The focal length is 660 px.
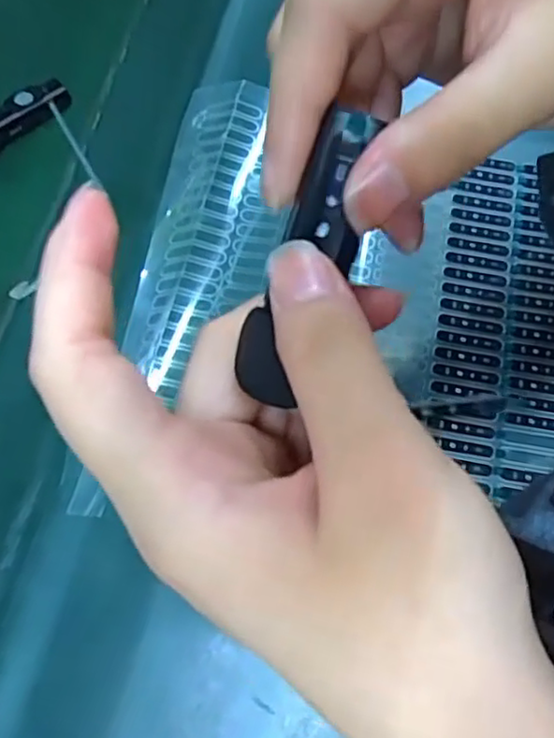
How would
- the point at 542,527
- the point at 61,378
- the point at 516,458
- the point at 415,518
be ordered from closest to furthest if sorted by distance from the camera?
the point at 415,518, the point at 61,378, the point at 542,527, the point at 516,458

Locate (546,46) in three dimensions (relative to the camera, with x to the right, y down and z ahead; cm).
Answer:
(5.4, -6.5, 12.5)

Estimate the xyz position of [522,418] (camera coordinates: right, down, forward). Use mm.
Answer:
(117, 24, 302)

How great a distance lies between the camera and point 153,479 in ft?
0.376

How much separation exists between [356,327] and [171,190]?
25.6cm

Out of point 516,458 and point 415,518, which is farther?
point 516,458

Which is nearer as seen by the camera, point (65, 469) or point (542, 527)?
point (542, 527)

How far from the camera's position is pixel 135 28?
0.412 metres

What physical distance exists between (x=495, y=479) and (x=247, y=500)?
8.31 inches

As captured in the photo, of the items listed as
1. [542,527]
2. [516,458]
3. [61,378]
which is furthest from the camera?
[516,458]

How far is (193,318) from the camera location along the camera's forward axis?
0.314 metres

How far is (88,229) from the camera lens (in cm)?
13.3

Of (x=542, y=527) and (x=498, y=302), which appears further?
(x=498, y=302)

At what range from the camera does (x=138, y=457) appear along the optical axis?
116mm

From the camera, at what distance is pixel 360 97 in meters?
0.152

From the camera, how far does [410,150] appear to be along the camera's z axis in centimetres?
12.3

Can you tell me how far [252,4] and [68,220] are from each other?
334 millimetres

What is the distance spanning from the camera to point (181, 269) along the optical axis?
323mm

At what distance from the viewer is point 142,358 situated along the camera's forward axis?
1.024ft

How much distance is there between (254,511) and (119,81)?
1.149 feet

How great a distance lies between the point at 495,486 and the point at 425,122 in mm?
210

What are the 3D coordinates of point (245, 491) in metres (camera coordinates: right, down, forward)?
(-0.005, 0.021, 0.114)

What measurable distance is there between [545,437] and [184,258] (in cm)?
19.3
